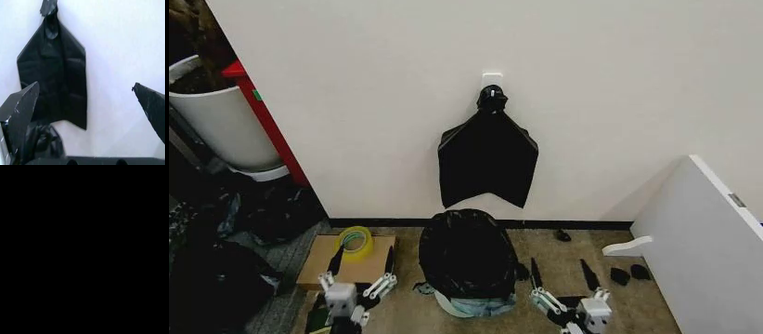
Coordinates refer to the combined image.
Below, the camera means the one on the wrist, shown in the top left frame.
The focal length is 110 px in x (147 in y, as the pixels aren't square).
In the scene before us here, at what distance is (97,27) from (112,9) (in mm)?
78

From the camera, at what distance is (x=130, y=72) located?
1.645 feet

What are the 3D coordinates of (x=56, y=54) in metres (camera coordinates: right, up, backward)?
(-0.110, 0.088, -0.455)

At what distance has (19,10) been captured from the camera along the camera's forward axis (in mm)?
460

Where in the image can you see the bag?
[41,140]

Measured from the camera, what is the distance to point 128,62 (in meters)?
0.493

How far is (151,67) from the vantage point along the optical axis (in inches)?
19.47

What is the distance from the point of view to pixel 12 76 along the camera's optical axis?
52.2 cm

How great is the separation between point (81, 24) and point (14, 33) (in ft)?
1.002

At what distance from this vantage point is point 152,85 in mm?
509

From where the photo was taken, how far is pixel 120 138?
1.868 ft

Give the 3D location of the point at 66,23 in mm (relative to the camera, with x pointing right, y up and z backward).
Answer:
(-68, 186, -467)

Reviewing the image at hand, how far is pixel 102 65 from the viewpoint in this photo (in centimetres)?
49.9

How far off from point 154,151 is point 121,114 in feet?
0.759

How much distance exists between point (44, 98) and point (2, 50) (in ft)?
0.874
